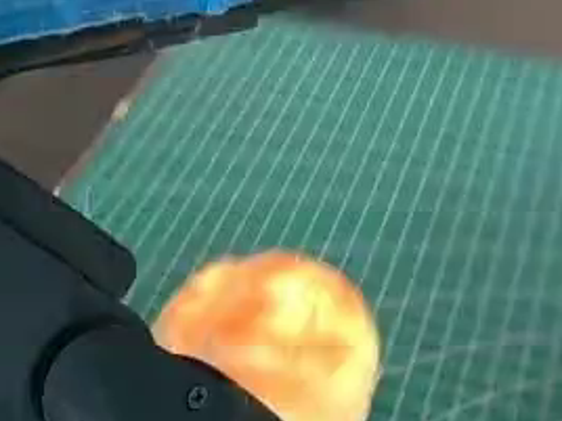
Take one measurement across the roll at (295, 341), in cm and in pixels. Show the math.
True size ≈ 7.4 cm
Opposite edges: (198, 268), (371, 397)
Size in the image = sqrt((371 - 198)^2 + (397 - 268)^2) = 216 px
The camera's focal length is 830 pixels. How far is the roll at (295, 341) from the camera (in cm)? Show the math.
Distance = focal length * true size / size in the image = 830 * 7.4 / 216 = 28.4 cm
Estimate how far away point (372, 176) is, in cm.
36.9
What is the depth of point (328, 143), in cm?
38.7
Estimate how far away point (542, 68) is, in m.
0.412
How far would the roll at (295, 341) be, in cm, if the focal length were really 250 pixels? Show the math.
Distance = focal length * true size / size in the image = 250 * 7.4 / 216 = 8.6 cm
